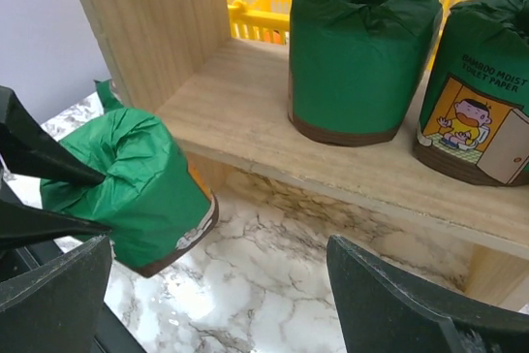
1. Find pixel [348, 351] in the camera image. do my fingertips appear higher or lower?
In the camera image, the fingertips appear higher than pixel [348, 351].
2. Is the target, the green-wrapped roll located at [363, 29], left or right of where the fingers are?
Hmm, right.
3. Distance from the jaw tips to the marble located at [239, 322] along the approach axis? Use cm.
Looks like 10.6 cm.
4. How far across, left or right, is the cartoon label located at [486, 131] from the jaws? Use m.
0.189 m to the right or so.
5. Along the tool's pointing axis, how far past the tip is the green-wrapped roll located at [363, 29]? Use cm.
I'd say 17.8 cm.
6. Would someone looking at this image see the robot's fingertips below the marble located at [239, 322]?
No.
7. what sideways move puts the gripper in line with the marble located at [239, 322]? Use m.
Probably 0.016 m to the right.
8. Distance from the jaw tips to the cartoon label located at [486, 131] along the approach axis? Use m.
I'd say 0.126 m.
